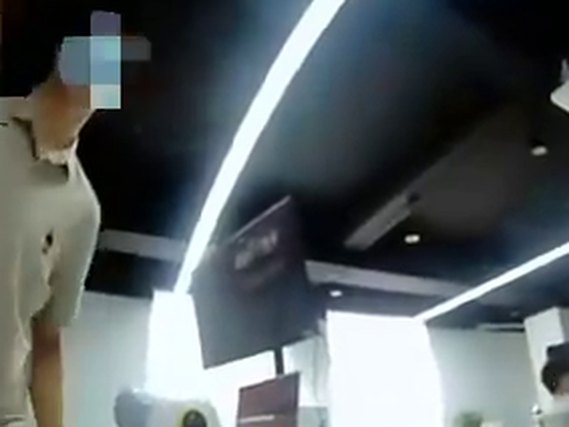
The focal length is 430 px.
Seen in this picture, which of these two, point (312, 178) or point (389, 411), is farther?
point (389, 411)

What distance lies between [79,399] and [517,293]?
587.9 centimetres

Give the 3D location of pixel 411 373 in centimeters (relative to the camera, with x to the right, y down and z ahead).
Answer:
(170.9, 223.8, 547.1)

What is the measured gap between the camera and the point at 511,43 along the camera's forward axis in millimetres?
2091

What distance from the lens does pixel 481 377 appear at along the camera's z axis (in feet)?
18.564

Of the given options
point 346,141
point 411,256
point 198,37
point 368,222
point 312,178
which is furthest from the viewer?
point 411,256

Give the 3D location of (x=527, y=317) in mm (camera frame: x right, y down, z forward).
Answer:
(3857, 1641, 5888)

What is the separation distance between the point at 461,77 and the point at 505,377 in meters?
5.396

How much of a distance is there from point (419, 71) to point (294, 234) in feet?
5.970

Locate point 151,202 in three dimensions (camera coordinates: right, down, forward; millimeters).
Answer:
(-1222, -125, 3768)

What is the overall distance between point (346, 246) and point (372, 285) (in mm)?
772

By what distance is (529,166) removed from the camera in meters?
3.020

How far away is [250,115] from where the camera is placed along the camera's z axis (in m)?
2.377

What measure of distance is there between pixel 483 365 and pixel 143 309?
505.2 centimetres

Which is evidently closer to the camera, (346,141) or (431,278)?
(346,141)

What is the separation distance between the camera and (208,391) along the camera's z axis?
4.590 m

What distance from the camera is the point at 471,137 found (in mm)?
2859

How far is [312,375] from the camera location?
5.116m

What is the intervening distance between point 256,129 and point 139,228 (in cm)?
219.3

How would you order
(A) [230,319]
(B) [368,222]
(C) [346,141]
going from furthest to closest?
1. (B) [368,222]
2. (C) [346,141]
3. (A) [230,319]

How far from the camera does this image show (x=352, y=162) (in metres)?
3.287

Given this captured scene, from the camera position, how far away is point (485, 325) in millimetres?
6104

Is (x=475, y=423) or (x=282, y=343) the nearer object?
(x=282, y=343)
